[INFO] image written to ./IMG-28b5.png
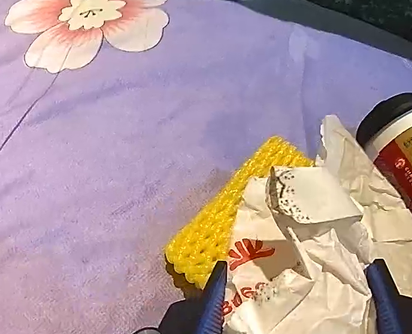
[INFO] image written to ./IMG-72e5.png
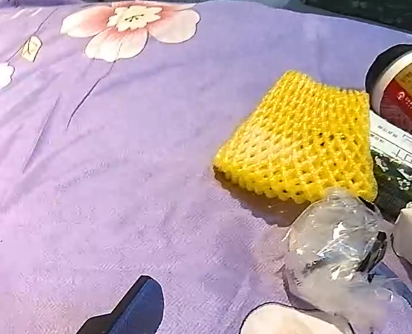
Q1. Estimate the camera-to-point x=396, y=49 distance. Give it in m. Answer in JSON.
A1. {"result_m": 0.284}

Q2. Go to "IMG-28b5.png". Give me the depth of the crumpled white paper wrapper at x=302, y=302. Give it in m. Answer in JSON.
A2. {"result_m": 0.097}

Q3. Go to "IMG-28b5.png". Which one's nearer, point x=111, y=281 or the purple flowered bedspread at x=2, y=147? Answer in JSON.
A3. {"result": "point x=111, y=281"}

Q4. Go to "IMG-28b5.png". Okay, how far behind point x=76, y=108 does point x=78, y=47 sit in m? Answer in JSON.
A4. {"result_m": 0.039}

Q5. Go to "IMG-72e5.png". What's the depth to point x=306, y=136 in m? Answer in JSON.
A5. {"result_m": 0.213}

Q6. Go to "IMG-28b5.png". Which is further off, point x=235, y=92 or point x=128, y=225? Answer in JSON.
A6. {"result": "point x=235, y=92"}

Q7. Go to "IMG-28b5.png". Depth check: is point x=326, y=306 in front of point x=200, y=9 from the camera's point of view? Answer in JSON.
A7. {"result": true}

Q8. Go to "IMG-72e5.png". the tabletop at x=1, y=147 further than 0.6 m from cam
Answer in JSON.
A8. {"result": false}

